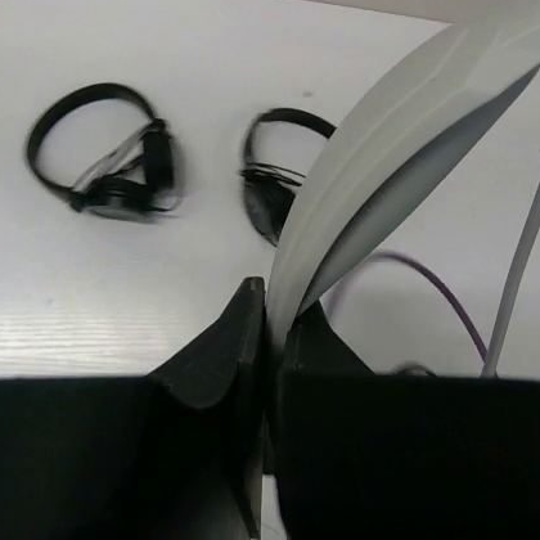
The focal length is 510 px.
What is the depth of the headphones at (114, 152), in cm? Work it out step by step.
Physical size ≈ 16.1 cm
Edges: (26, 152), (174, 152)
Apparent size = 174 - 26 = 148 px
Distance from the camera = focal length × physical size / apparent size = 510 × 16.1 / 148 = 55.5 cm
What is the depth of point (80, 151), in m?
0.58
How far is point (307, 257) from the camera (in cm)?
10.5
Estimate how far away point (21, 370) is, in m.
0.51
